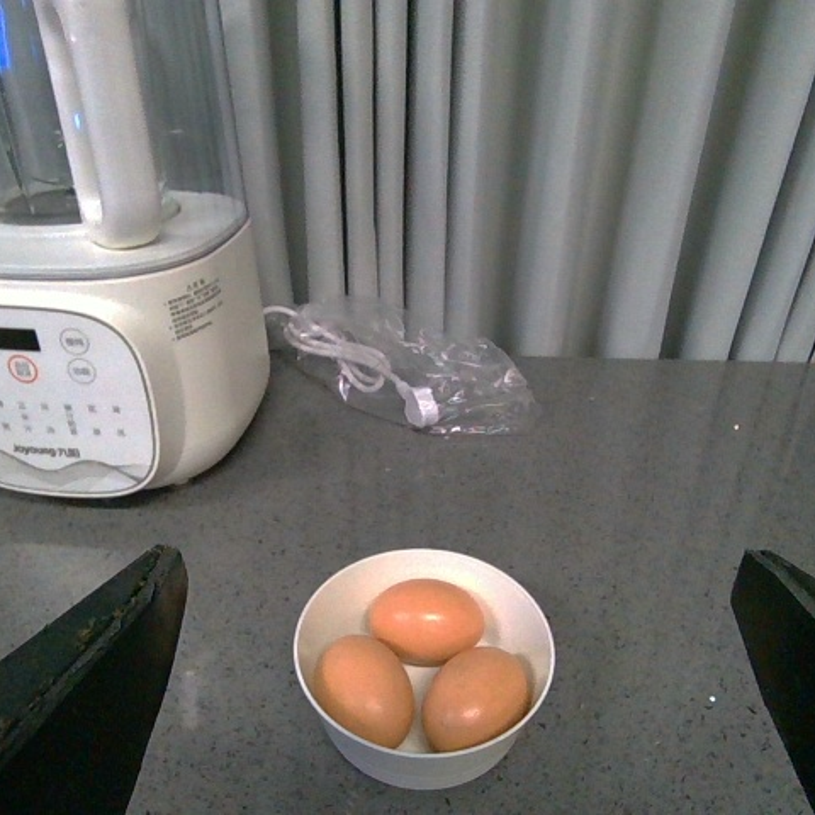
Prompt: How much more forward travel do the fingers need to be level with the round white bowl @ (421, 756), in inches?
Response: approximately 3.3 inches

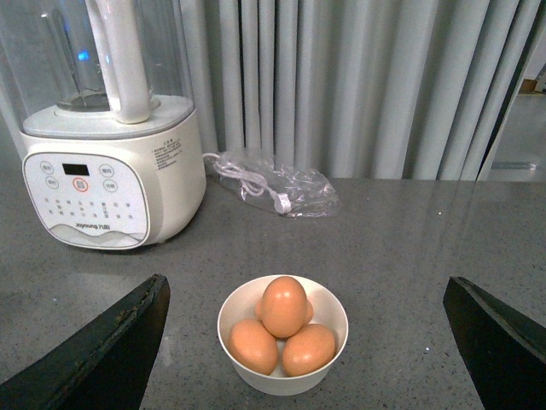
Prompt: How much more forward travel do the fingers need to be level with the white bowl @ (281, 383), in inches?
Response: approximately 3.4 inches

